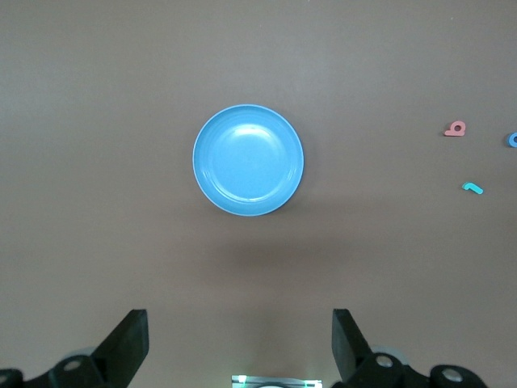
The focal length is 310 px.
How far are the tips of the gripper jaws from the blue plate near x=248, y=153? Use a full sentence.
The distance from the fingertips to the blue plate near x=248, y=153 is 42.9 centimetres.
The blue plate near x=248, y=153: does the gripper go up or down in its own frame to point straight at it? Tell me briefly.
Go up.
